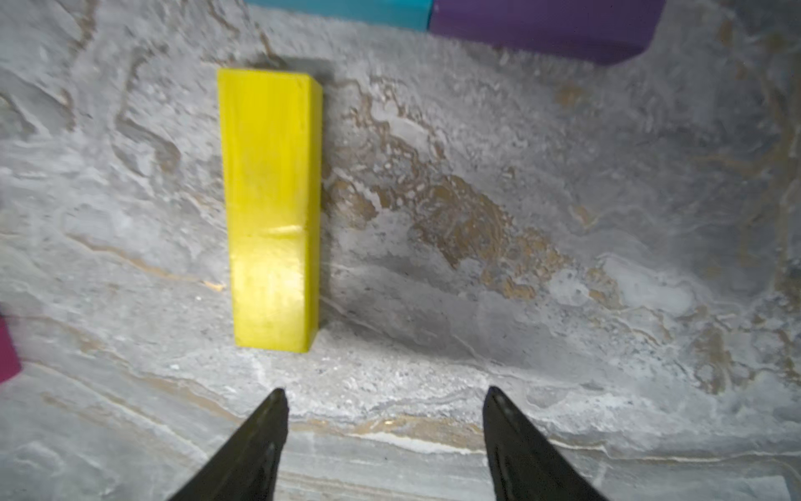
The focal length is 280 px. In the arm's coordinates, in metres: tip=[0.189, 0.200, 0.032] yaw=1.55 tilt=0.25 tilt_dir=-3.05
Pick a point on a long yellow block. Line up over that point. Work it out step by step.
Long yellow block: at (270, 207)
Going straight down, the gripper lands at: (392, 355)
Error right in the picture ≈ -0.040 m
Error up in the picture ≈ 0.061 m
Picture right, in the arm's axes = (cos(yaw), sin(yaw)) = (cos(1.55), sin(1.55)) = (0.021, 1.000)
Picture up, in the arm's axes = (-sin(yaw), cos(yaw)) = (-1.000, 0.021)
Move = error right × picture right + error up × picture up = -0.040 × (0.021, 1.000) + 0.061 × (-1.000, 0.021) = (-0.062, -0.039) m
Goal = tip + move = (0.189, 0.200) + (-0.062, -0.039) = (0.127, 0.161) m
Length of the move = √((-0.062)² + (-0.039)²) = 0.073 m
Lined up before moving (within 0.02 m)? 0.073 ≥ 0.02, so no
